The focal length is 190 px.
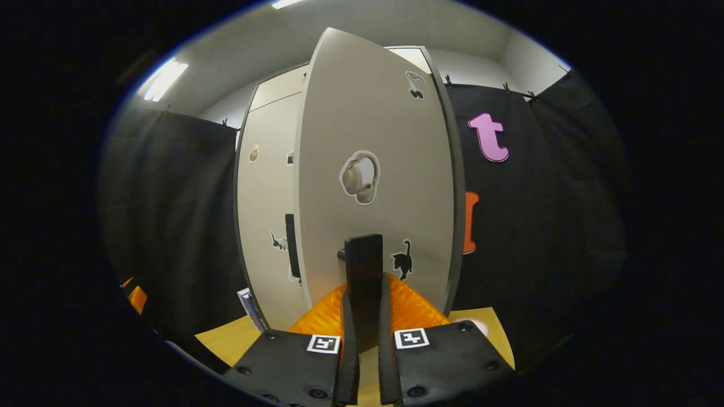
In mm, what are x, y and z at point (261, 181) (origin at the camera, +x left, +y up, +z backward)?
(240, 71, -377)

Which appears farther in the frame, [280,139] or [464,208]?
[280,139]

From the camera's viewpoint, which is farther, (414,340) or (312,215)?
(312,215)

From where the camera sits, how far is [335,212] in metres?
0.157

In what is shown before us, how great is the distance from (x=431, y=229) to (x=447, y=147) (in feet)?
0.527

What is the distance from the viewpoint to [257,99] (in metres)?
0.395

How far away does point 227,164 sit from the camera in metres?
0.938

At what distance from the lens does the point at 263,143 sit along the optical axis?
37.6cm

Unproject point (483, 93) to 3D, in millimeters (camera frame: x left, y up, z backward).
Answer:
(-639, 686, -600)

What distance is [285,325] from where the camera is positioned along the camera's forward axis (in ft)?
1.326

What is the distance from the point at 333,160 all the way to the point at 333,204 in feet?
0.150

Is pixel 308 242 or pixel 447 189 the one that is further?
pixel 447 189

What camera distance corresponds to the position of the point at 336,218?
6.20 inches

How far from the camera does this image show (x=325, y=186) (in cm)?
15.6

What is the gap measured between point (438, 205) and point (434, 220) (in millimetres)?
26

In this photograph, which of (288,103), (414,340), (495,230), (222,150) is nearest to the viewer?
(414,340)

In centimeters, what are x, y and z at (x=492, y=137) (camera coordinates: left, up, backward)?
(-59.3, 36.5, -61.1)

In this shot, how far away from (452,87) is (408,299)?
107.3 cm

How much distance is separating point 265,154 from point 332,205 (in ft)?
1.093

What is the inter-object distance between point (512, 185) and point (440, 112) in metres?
0.619

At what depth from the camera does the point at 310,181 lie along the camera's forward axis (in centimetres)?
15.1

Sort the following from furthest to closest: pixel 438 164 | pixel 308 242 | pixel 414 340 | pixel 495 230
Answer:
pixel 495 230, pixel 438 164, pixel 308 242, pixel 414 340

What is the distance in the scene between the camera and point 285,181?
36.2 cm
